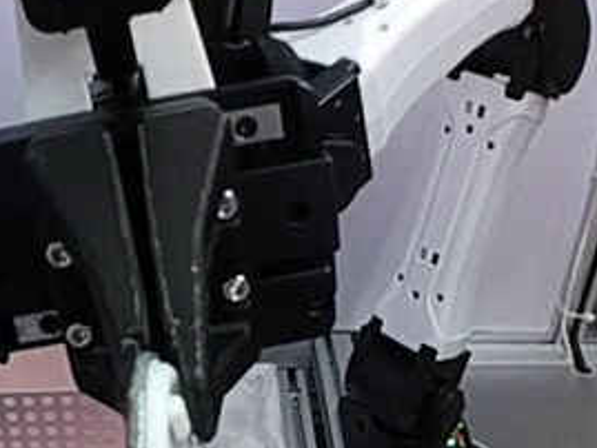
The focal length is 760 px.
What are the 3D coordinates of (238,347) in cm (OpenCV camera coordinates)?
(-1.4, 2.9, 17.5)

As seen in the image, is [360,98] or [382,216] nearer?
[360,98]

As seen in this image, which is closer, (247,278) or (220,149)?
(220,149)

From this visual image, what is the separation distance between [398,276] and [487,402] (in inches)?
10.15

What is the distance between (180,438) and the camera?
107 mm

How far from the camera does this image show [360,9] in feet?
1.187

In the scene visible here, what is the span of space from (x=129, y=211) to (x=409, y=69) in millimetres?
239

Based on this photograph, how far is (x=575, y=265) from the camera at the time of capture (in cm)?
79.1

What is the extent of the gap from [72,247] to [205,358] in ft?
0.129

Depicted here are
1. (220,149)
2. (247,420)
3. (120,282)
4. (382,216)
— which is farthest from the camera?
(382,216)

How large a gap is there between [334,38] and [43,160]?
0.211 m

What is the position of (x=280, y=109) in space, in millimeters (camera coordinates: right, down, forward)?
(-4, -29, 195)

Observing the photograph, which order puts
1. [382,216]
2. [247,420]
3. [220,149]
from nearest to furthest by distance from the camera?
[220,149], [247,420], [382,216]

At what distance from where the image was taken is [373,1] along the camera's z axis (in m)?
0.367

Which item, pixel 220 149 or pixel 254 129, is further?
pixel 254 129

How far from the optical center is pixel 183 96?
7.42 inches

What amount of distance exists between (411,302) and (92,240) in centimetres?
40.7

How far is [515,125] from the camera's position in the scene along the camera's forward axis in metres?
0.476

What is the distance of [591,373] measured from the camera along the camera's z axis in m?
0.779

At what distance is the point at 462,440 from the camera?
2.157 ft

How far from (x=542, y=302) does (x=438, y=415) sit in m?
0.331

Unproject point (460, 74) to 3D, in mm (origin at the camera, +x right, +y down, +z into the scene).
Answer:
(109, -98, 489)

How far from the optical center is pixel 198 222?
14.2 centimetres
